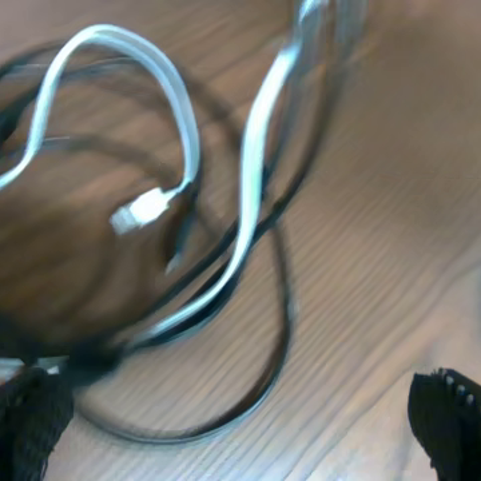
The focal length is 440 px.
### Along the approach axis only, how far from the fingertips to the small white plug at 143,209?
0.162 metres

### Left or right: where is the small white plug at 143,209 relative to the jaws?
left

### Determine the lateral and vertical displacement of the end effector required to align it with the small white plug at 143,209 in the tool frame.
left: 0.057 metres and down: 0.022 metres

